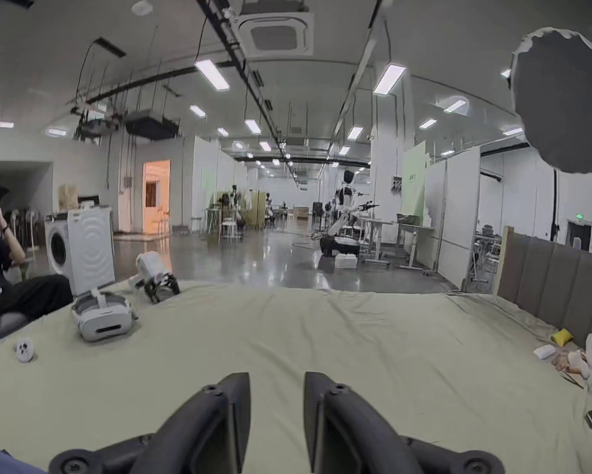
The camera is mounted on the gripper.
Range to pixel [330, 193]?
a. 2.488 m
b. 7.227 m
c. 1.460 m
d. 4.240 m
b. 7.227 m
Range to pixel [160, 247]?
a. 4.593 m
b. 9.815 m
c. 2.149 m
a. 4.593 m
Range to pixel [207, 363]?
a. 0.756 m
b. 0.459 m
b. 0.459 m
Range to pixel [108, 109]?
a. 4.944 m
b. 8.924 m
a. 4.944 m
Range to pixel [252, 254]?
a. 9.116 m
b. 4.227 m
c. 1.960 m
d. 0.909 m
b. 4.227 m
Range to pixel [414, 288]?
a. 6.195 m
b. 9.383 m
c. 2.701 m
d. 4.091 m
c. 2.701 m
